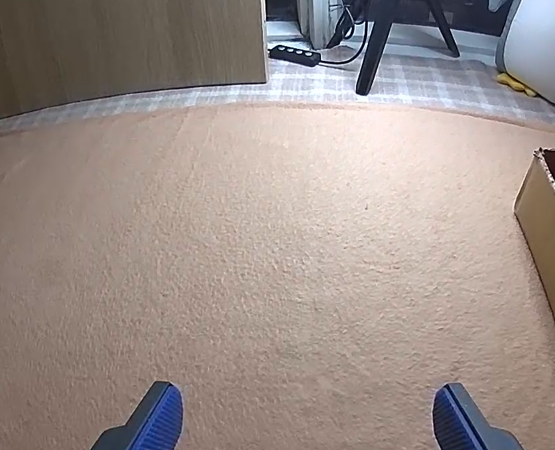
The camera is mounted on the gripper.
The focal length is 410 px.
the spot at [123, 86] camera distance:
49 cm
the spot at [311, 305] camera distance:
26 cm
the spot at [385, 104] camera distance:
42 cm
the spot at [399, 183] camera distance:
33 cm
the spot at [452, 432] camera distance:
9 cm
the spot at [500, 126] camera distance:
38 cm
